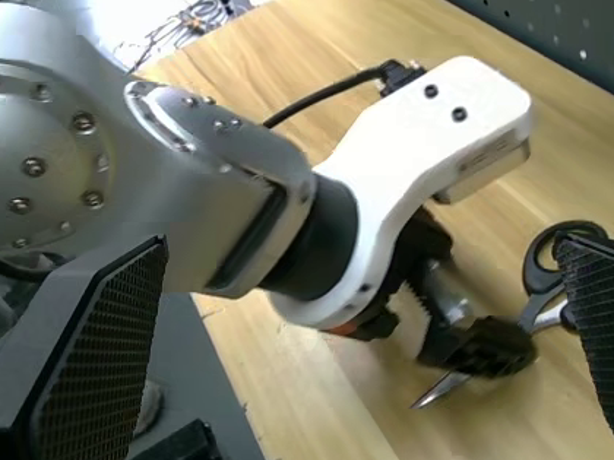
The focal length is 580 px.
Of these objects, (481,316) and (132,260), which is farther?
(481,316)

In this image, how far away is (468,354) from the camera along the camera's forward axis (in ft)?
0.811

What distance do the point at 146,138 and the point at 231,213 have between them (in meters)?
0.037

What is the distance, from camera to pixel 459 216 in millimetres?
342

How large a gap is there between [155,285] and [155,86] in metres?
0.090

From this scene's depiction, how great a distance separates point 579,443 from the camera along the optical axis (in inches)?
10.03

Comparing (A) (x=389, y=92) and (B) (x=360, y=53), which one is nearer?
(A) (x=389, y=92)

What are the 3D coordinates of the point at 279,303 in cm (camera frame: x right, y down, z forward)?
(-1.1, 2.9, 23.3)

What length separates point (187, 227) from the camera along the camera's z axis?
0.173m

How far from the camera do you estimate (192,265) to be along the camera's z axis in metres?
0.184

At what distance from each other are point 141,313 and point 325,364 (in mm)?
230

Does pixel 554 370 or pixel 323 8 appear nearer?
pixel 554 370

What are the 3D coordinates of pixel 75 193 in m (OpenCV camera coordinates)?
(-0.062, -0.010, 0.153)

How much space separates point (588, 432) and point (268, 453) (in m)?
0.149

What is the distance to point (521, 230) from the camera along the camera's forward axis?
12.78 inches

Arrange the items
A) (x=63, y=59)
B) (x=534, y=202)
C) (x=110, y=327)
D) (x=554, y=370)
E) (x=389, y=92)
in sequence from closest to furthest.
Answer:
(x=110, y=327)
(x=63, y=59)
(x=389, y=92)
(x=554, y=370)
(x=534, y=202)

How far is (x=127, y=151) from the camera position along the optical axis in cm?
15.4

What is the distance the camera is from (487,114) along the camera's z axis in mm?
200

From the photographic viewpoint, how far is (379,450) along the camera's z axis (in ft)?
0.911

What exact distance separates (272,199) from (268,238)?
1.4cm

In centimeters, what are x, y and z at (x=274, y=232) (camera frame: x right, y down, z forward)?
(-1.1, 0.1, 19.0)

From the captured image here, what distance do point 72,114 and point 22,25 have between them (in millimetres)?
28

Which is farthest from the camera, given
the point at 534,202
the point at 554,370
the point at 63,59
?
the point at 534,202
